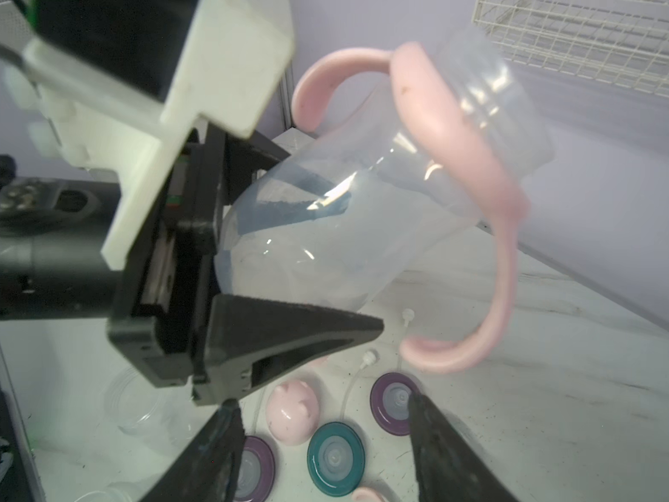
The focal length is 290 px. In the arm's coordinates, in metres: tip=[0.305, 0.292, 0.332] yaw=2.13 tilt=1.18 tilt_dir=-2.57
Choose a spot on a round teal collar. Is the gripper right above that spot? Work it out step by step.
Round teal collar: at (334, 458)
Going straight down, the gripper lands at: (330, 485)
Offset right in the image ≈ 0.005 m
Offset up in the image ≈ 0.023 m
Image right, in the arm's axes = (cos(yaw), sin(yaw)) = (cos(2.13), sin(2.13)) = (-0.531, 0.848)
Image up, in the arm's axes = (-sin(yaw), cos(yaw)) = (-0.848, -0.531)
Move = offset right × image right + offset up × image up = 0.005 × (-0.531, 0.848) + 0.023 × (-0.848, -0.531) = (-0.022, -0.008) m
Goal = tip + move = (0.305, 0.292) + (-0.022, -0.008) = (0.283, 0.284) m
Length of the move = √((-0.022)² + (-0.008)²) = 0.023 m
Lined up (within 0.02 m)? 0.023 ≥ 0.02, so no
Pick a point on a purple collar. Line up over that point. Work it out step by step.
Purple collar: at (394, 405)
Going straight down, the gripper lands at: (330, 485)
Offset right in the image ≈ 0.082 m
Offset up in the image ≈ 0.076 m
Image right, in the arm's axes = (cos(yaw), sin(yaw)) = (cos(2.13), sin(2.13)) = (-0.531, 0.848)
Image up, in the arm's axes = (-sin(yaw), cos(yaw)) = (-0.848, -0.531)
Move = offset right × image right + offset up × image up = 0.082 × (-0.531, 0.848) + 0.076 × (-0.848, -0.531) = (-0.108, 0.029) m
Goal = tip + move = (0.305, 0.292) + (-0.108, 0.029) = (0.197, 0.321) m
Length of the move = √((-0.108)² + 0.029²) = 0.112 m
Already lined up (within 0.02 m)? 0.112 ≥ 0.02, so no
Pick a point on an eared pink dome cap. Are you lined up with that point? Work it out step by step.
Eared pink dome cap: at (292, 415)
Going straight down, the gripper lands at: (330, 485)
Offset right in the image ≈ -0.043 m
Offset up in the image ≈ 0.059 m
Image right, in the arm's axes = (cos(yaw), sin(yaw)) = (cos(2.13), sin(2.13)) = (-0.531, 0.848)
Image up, in the arm's axes = (-sin(yaw), cos(yaw)) = (-0.848, -0.531)
Move = offset right × image right + offset up × image up = -0.043 × (-0.531, 0.848) + 0.059 × (-0.848, -0.531) = (-0.027, -0.068) m
Goal = tip + move = (0.305, 0.292) + (-0.027, -0.068) = (0.278, 0.224) m
Length of the move = √((-0.027)² + (-0.068)²) = 0.073 m
Lined up (within 0.02 m)? 0.073 ≥ 0.02, so no
